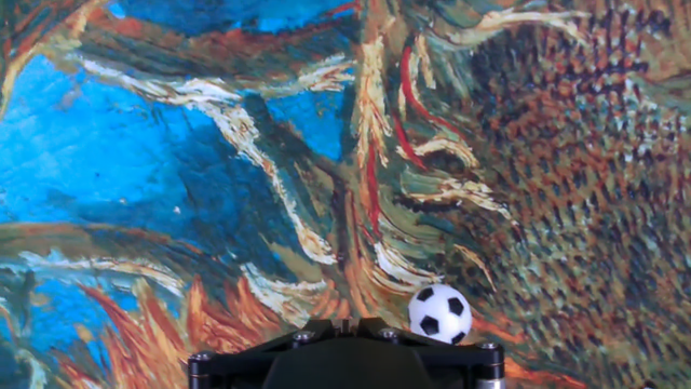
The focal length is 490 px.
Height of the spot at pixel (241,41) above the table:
0.000 m
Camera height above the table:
0.283 m
